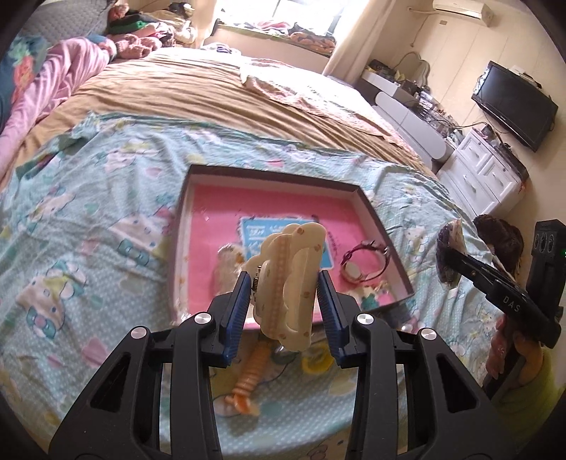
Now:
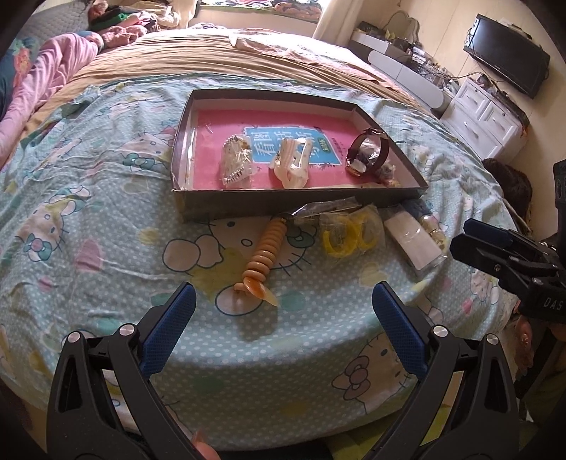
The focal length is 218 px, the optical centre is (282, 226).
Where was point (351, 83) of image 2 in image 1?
[356, 143]
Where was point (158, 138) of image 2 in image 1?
[153, 222]
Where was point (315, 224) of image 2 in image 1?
hidden
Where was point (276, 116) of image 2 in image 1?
[274, 201]
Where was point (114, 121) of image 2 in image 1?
[108, 178]
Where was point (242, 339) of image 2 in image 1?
[230, 434]
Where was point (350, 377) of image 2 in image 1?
[310, 457]
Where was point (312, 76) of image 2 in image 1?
[317, 135]
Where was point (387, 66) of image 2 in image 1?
[394, 110]
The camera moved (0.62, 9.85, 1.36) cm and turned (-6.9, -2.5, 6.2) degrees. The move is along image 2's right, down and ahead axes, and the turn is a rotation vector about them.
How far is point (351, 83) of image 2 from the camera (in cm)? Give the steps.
Match in image 1: (356, 143)
Lens distortion: too large to triangulate
Depth by eye ≈ 57.5 cm
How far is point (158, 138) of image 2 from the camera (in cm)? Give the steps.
Match in image 1: (153, 222)
Lens distortion: too large to triangulate
Depth by eye ≈ 23.6 cm
